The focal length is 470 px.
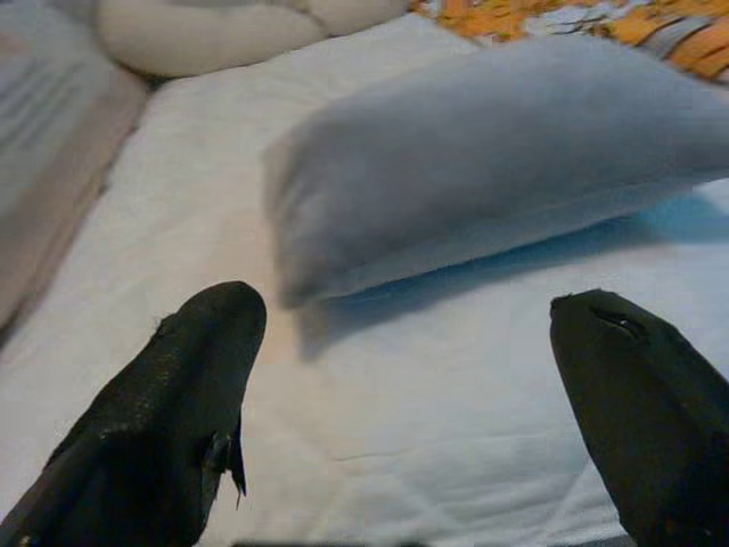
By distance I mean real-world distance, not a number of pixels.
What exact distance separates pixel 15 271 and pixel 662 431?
681mm

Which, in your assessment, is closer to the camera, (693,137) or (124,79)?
(693,137)

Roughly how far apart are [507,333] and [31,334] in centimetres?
49.1

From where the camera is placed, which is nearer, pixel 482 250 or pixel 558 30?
pixel 482 250

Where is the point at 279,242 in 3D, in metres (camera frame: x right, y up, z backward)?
(-0.066, 0.026, -0.351)

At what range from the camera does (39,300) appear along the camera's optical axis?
1.783 feet

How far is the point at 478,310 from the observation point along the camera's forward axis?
1.296 feet

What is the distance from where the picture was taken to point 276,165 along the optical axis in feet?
1.256

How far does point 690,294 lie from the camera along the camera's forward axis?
370 mm

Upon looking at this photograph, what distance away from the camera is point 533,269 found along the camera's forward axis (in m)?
0.415

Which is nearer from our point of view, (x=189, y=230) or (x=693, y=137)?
(x=693, y=137)

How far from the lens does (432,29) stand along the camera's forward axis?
1031mm

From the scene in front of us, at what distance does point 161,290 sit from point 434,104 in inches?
13.81

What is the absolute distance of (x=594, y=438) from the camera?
0.085 m

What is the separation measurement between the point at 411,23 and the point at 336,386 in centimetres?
100.9

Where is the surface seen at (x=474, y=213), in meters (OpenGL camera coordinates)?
(0.080, 0.048, -0.348)

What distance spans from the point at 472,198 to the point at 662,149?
0.150 m

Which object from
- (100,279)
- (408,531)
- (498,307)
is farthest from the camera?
(100,279)

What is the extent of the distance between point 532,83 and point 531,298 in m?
0.173

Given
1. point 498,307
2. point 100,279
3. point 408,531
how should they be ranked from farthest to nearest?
point 100,279, point 498,307, point 408,531

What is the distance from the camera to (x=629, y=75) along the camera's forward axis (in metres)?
0.362

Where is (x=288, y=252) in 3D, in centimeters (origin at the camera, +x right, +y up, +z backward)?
(-5.8, 1.8, -34.0)

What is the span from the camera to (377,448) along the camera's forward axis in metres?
0.334
